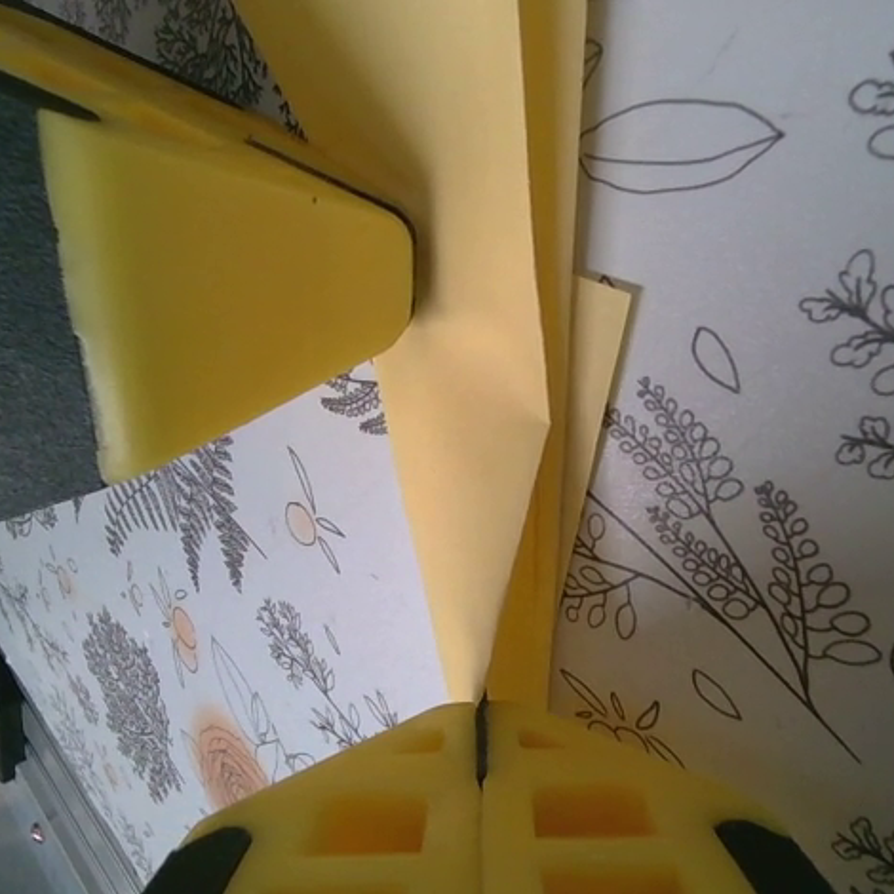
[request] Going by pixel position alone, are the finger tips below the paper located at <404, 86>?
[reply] yes
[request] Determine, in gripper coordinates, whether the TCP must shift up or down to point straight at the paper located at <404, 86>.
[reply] up
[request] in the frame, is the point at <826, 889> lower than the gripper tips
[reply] yes
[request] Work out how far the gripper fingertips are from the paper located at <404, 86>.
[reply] 3.1in
